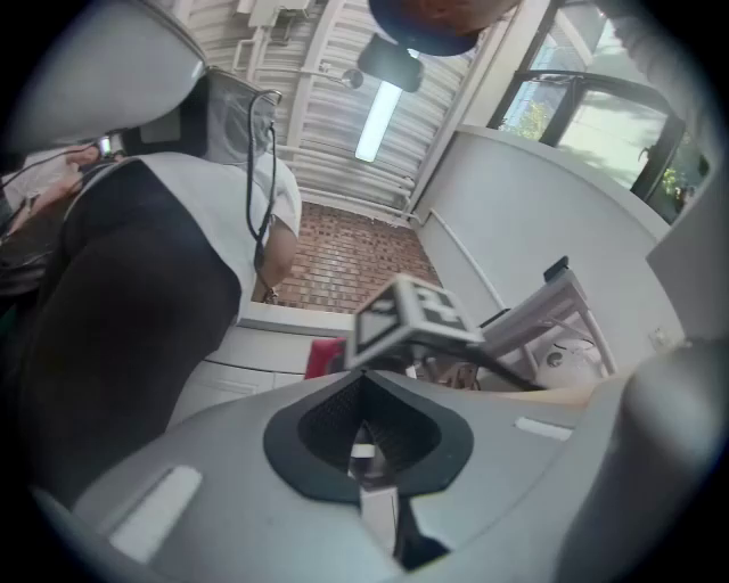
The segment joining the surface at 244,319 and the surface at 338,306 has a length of 0.74 m.
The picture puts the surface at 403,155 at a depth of 1.88 m.
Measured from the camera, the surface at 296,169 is 1.72 m away.
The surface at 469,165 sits 1.24 m from the camera.
